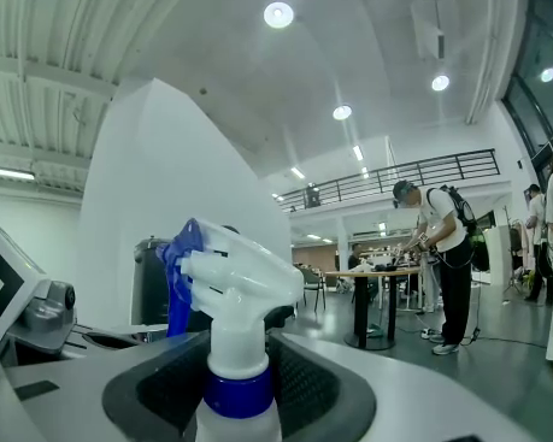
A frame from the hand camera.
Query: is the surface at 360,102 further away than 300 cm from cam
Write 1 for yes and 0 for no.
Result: 1
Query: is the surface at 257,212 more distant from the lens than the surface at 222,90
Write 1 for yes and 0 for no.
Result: 0
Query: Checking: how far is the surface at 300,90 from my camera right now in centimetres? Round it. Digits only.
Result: 466
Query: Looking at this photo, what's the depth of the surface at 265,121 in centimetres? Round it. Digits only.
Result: 567
